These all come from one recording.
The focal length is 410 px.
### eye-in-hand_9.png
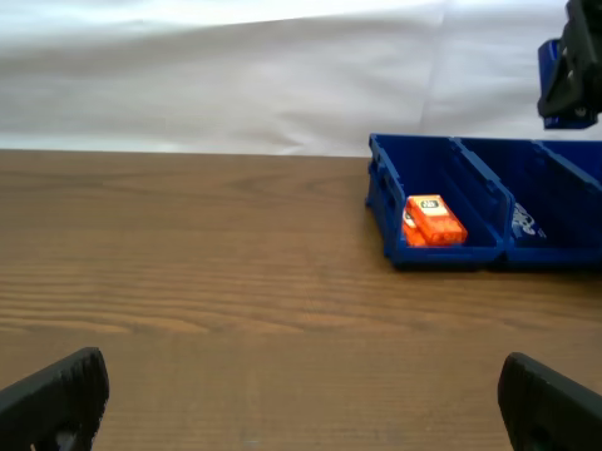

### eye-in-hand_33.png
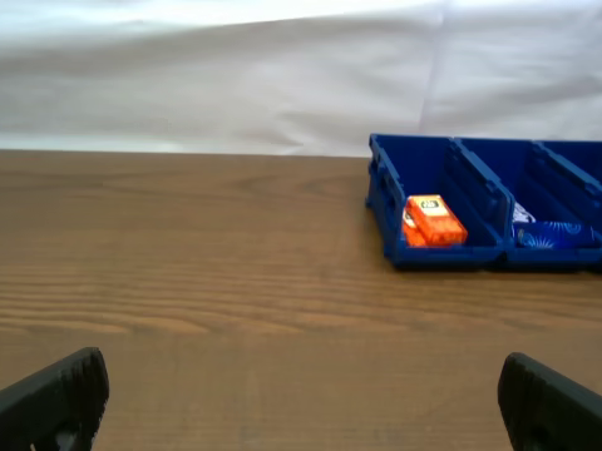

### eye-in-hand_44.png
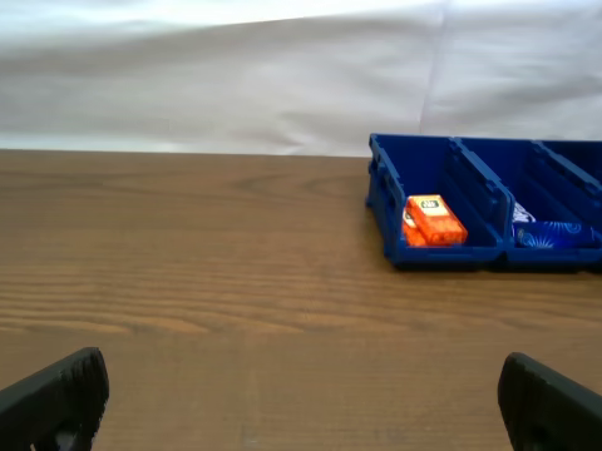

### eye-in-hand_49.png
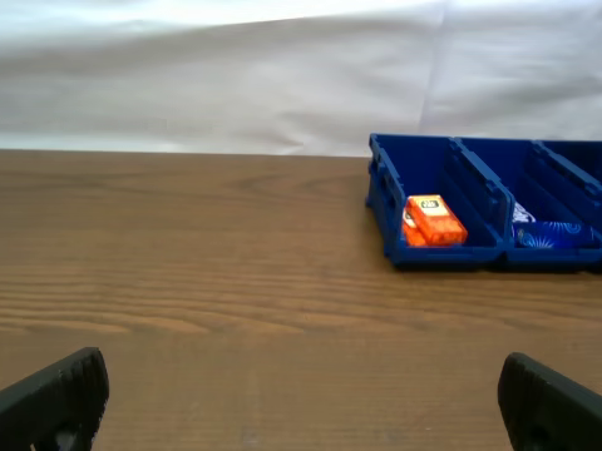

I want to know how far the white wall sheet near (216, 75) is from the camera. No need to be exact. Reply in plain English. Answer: Relative to the camera, the white wall sheet near (216, 75) sits at a depth of 55 centimetres.
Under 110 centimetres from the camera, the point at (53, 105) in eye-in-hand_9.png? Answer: yep
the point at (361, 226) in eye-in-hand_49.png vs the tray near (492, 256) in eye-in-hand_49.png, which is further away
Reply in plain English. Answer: Of the point at (361, 226) in eye-in-hand_49.png and the tray near (492, 256) in eye-in-hand_49.png, the one farther from the camera is the point at (361, 226) in eye-in-hand_49.png.
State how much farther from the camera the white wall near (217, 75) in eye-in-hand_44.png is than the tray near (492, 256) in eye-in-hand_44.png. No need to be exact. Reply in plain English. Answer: The offset in depth of the white wall near (217, 75) in eye-in-hand_44.png relative to the tray near (492, 256) in eye-in-hand_44.png is 18 centimetres.
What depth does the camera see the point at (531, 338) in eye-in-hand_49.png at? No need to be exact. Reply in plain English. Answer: The image puts the point at (531, 338) in eye-in-hand_49.png at a depth of 33 centimetres.
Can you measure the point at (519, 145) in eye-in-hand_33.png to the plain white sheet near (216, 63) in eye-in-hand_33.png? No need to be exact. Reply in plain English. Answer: The segment joining the point at (519, 145) in eye-in-hand_33.png and the plain white sheet near (216, 63) in eye-in-hand_33.png has a length of 40 centimetres.
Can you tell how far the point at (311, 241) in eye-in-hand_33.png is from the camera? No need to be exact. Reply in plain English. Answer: The depth of the point at (311, 241) in eye-in-hand_33.png is 43 centimetres.
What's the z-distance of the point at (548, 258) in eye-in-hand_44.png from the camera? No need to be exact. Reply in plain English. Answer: The image puts the point at (548, 258) in eye-in-hand_44.png at a depth of 38 centimetres.
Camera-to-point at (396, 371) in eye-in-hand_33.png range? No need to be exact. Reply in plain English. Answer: The camera sees the point at (396, 371) in eye-in-hand_33.png at a depth of 29 centimetres.
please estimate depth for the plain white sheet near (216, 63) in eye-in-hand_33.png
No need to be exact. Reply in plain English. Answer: The plain white sheet near (216, 63) in eye-in-hand_33.png appears at a camera distance of 54 centimetres.
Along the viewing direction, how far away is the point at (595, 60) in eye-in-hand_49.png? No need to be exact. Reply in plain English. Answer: The distance between the lens and the point at (595, 60) in eye-in-hand_49.png is 56 centimetres.
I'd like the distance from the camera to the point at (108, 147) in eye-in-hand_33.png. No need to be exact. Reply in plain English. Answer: The point at (108, 147) in eye-in-hand_33.png appears at a camera distance of 60 centimetres.
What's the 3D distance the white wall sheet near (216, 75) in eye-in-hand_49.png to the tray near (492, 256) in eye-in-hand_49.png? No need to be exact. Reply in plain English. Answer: In the real scene, the white wall sheet near (216, 75) in eye-in-hand_49.png and the tray near (492, 256) in eye-in-hand_49.png are separated by 41 centimetres, point to point.
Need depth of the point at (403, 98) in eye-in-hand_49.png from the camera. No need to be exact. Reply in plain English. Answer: The camera's distance to the point at (403, 98) in eye-in-hand_49.png comes out to 57 centimetres.
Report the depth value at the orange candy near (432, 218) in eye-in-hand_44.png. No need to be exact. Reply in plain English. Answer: The distance from the camera to the orange candy near (432, 218) in eye-in-hand_44.png is 39 centimetres.
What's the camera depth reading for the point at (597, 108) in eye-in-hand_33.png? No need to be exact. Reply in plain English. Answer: Looking through the camera, the point at (597, 108) in eye-in-hand_33.png is about 59 centimetres away.
